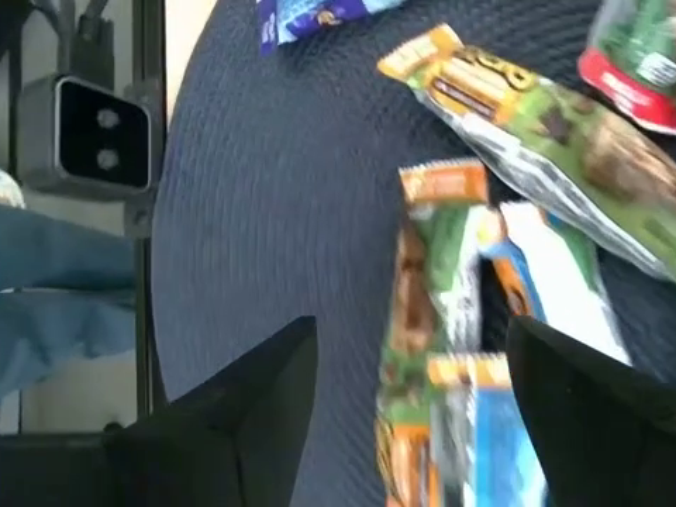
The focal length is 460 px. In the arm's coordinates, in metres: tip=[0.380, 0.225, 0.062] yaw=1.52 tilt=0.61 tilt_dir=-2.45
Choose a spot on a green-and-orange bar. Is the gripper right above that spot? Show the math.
Green-and-orange bar: pixel (440, 295)
Where the gripper would land: (450, 323)
Offset right in the image ≈ -0.003 m
Offset up in the image ≈ 0.009 m
Image right, in the arm's axes = (cos(yaw), sin(yaw)) = (cos(1.52), sin(1.52)) = (0.051, 0.999)
Image up, in the arm's axes = (-sin(yaw), cos(yaw)) = (-0.999, 0.051)
Move = offset right · image right + offset up · image up = -0.003 · (0.051, 0.999) + 0.009 · (-0.999, 0.051) = (-0.009, -0.003) m
New position = tip + move = (0.380, 0.225) + (-0.009, -0.003) = (0.371, 0.222) m
Length of the move = √((-0.009)² + (-0.003)²) = 0.009 m
Lined up (within 0.02 m)? 0.009 < 0.02, so yes
